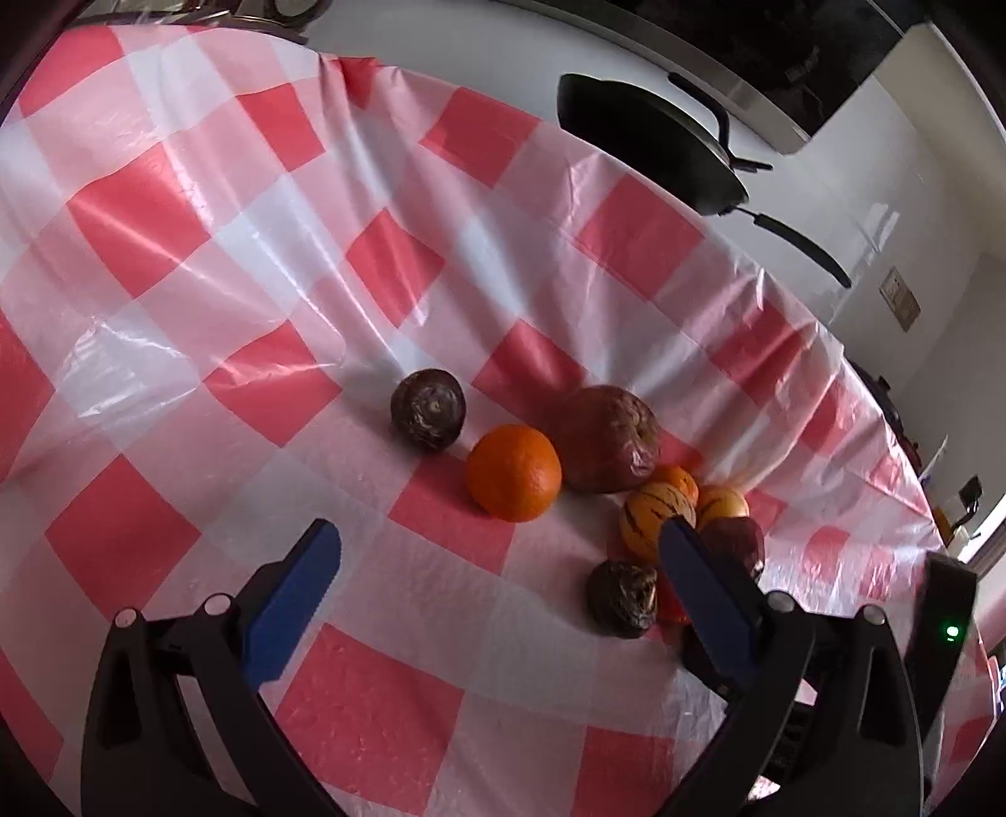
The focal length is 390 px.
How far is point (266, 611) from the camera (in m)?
0.064
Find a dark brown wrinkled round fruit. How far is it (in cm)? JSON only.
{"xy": [427, 401], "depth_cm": 18.6}
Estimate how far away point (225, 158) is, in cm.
11.4
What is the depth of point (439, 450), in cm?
20.1
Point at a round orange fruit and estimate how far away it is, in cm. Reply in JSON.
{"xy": [654, 503], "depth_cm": 19.8}
